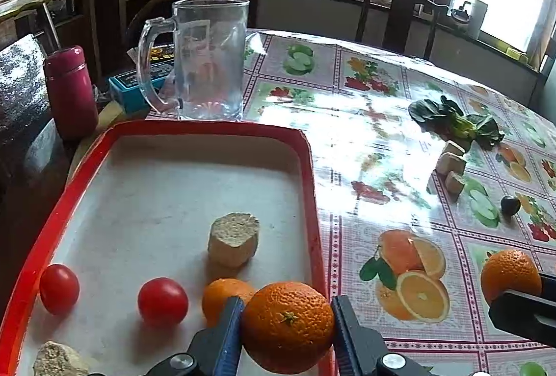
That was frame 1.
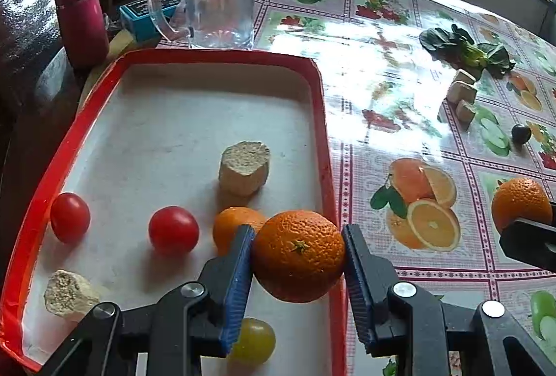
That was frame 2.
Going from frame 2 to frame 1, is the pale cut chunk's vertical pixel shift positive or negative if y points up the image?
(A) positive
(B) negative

(B)

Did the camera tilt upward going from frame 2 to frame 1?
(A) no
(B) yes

(B)

